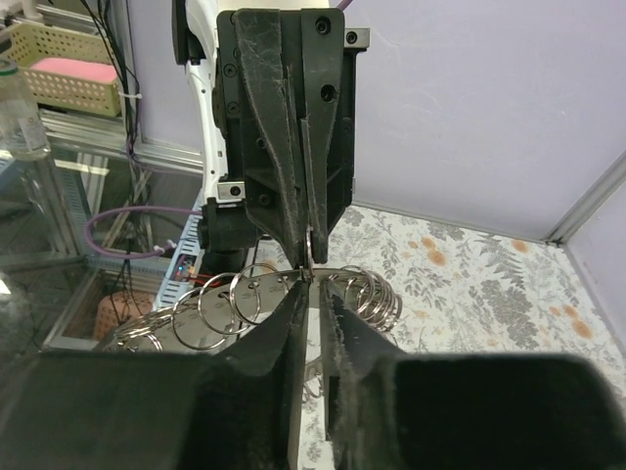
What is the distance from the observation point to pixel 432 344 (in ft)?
2.067

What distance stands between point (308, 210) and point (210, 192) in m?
0.391

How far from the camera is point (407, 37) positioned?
65.9 centimetres

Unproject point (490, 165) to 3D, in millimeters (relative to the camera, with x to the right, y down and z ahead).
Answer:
(379, -160, 829)

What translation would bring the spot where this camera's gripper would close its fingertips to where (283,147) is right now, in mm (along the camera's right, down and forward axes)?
(-13, -57, 13)

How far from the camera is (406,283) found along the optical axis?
27.93 inches

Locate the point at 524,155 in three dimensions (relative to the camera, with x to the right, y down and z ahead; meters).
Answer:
(0.442, -0.178, 0.805)

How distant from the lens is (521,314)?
0.721 meters

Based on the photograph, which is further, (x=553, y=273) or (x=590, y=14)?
(x=553, y=273)

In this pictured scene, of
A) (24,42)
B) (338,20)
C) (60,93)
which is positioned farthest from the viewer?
(24,42)

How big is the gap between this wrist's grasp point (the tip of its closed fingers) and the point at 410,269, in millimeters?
616

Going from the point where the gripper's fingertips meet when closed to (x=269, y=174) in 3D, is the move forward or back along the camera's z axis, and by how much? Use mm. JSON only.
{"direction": "forward", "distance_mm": 47}

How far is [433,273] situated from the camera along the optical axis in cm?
74.4

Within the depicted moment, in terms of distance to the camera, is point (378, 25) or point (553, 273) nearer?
point (378, 25)

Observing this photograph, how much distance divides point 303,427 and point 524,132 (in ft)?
2.272

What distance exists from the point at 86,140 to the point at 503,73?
2.714 feet

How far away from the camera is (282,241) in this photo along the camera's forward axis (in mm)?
172

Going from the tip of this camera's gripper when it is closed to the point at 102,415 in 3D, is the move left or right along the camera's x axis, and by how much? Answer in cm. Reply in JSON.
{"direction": "left", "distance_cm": 1.7}

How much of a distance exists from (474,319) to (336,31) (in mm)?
627

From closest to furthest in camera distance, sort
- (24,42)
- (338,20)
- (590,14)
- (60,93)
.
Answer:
(338,20) < (590,14) < (60,93) < (24,42)

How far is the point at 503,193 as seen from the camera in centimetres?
87.9

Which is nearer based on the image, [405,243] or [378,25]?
[378,25]

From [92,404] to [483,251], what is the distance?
0.880 meters

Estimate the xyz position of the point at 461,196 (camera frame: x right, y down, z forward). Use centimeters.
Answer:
(33.8, -10.1, 89.2)

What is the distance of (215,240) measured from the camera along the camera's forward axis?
0.525 meters

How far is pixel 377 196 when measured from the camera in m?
0.905

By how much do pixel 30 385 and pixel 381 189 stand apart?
88.5 cm
